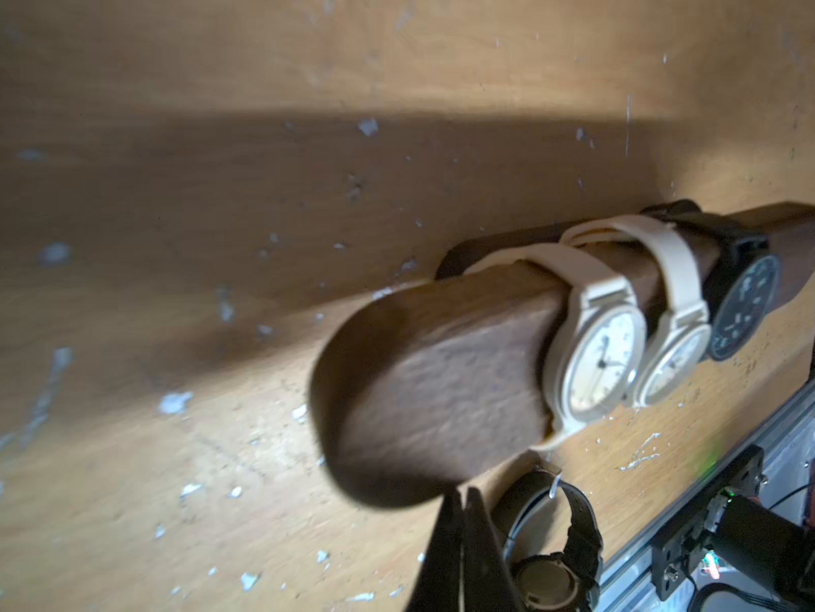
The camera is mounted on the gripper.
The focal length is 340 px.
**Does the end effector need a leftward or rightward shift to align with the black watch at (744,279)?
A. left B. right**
B

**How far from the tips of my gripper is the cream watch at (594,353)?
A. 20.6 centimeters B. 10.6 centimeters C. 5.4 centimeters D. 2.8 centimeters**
C

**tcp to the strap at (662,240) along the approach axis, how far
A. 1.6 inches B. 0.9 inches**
A

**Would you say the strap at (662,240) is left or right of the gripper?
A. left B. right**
B

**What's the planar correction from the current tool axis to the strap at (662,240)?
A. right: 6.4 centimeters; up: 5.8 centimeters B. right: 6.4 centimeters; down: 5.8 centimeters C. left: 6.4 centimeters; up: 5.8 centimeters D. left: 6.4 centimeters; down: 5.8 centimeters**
A

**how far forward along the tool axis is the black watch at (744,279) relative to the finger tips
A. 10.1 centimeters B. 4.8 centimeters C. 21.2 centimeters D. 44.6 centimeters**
B

